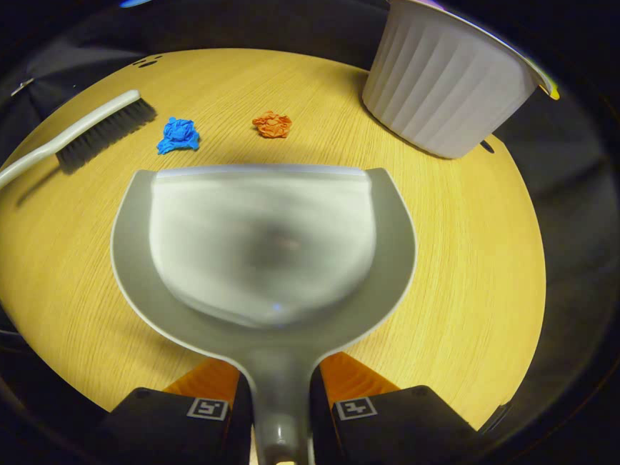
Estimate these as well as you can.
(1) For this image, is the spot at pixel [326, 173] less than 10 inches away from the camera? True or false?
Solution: True
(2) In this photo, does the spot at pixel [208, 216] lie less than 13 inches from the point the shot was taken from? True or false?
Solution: True
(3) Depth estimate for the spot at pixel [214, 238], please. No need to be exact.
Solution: Estimated at 6 inches.
